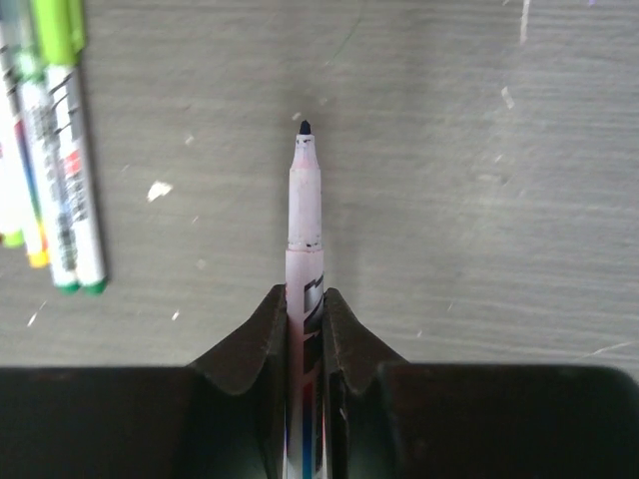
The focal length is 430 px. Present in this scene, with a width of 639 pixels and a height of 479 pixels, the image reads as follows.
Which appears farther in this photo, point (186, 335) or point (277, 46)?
point (186, 335)

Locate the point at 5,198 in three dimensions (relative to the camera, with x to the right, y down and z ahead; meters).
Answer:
(-0.134, -0.018, 0.180)

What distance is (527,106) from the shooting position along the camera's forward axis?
15.7cm

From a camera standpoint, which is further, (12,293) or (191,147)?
(12,293)

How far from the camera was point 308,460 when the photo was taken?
0.117m

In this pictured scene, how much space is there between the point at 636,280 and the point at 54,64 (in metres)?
0.244

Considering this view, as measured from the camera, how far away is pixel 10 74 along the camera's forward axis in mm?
163

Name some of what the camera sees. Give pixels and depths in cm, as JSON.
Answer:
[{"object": "uncapped pen", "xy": [305, 210], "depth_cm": 12.4}, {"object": "pens", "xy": [4, 149], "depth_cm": 17.2}]

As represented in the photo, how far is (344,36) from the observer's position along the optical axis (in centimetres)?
15.4

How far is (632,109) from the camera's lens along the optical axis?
0.154 metres

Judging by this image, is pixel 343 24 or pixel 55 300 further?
pixel 55 300

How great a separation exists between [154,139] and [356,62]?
0.086 meters

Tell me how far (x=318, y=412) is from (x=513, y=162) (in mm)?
117

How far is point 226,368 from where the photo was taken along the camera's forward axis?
7.7cm

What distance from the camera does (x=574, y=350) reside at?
195mm

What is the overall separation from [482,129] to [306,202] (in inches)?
3.18

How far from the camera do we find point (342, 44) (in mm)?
155

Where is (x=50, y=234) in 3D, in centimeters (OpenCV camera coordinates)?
(-11.7, -0.2, 18.4)
